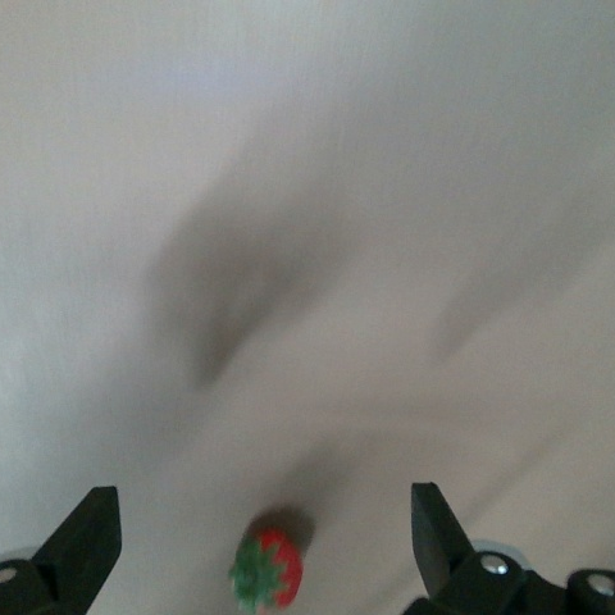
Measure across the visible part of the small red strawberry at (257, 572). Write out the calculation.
Physical size ≈ 3.3 cm
Edges: (232, 580), (299, 561)
Size in pixels = √((299 - 232)² + (580 - 561)²) = 70 px
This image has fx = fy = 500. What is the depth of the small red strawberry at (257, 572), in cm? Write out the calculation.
Depth = focal length × physical size / size in pixels = 500 × 3.3 / 70 = 23.6 cm
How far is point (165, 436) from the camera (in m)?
0.20
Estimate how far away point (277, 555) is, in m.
0.23
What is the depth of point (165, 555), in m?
0.23
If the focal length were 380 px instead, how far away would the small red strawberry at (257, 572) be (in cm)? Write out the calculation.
Depth = focal length × physical size / size in pixels = 380 × 3.3 / 70 = 17.9 cm
